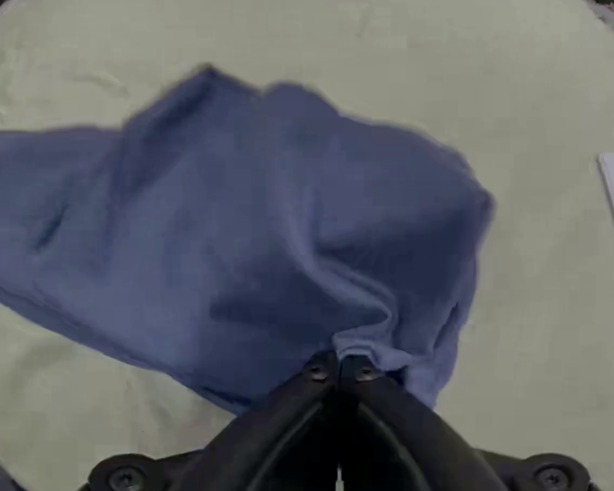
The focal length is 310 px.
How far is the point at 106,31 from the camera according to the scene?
25.1 centimetres

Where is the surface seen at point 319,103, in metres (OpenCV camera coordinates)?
(0.007, -0.097, 0.195)

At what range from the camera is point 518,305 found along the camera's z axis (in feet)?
0.48

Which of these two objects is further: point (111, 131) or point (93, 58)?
point (93, 58)

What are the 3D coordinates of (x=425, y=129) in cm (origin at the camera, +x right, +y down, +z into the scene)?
(7.8, -7.7, 18.3)

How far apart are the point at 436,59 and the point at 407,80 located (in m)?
0.05

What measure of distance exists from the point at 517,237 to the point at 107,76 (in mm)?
347

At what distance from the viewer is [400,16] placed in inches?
9.59

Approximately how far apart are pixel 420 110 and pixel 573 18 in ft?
1.81

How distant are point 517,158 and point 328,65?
157 millimetres

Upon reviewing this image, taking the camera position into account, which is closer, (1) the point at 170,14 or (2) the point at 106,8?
(1) the point at 170,14

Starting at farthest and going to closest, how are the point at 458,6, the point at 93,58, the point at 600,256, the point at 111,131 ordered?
the point at 458,6
the point at 93,58
the point at 111,131
the point at 600,256

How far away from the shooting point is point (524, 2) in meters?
0.31

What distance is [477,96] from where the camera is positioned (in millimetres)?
197

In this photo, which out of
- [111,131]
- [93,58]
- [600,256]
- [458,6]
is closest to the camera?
[600,256]

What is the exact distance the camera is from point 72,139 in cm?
18.8

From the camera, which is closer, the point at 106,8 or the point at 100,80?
the point at 100,80

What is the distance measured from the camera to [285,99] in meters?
0.19

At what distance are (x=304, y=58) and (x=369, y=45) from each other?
60 mm

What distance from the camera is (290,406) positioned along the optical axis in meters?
0.08

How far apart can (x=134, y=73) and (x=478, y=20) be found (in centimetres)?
37.0

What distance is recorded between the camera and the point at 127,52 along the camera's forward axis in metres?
0.23

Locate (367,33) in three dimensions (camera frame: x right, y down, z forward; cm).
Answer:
(5.0, -18.9, 22.7)
